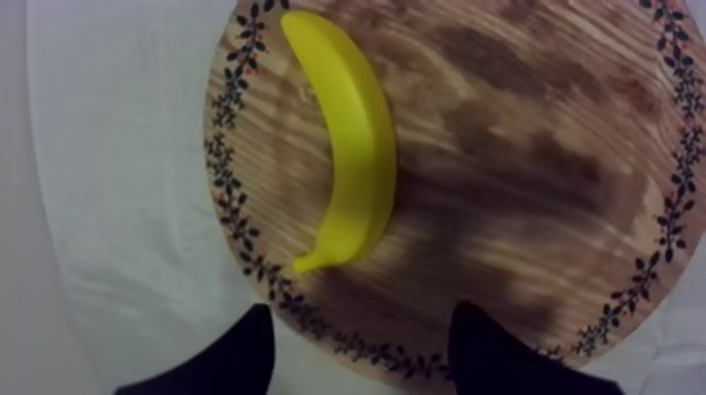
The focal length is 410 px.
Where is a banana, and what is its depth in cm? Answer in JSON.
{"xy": [336, 67], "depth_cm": 20.4}
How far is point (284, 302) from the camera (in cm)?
28.4
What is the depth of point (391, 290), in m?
0.266
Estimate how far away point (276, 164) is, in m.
0.264
